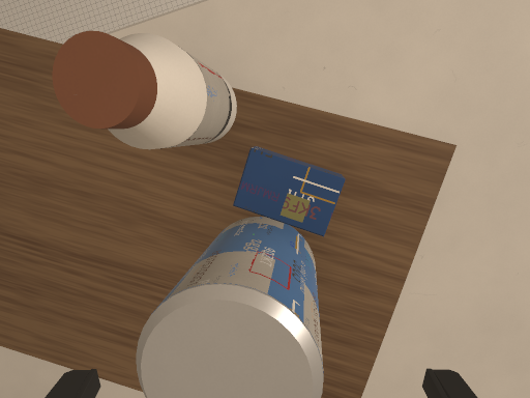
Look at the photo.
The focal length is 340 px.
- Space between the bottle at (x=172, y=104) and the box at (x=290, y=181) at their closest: 0.8 inches
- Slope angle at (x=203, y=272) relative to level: 90 degrees
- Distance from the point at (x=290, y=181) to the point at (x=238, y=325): 3.8 inches
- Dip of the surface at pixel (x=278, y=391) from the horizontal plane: 0 degrees
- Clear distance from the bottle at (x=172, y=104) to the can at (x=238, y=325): 2.1 inches
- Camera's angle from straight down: 13 degrees
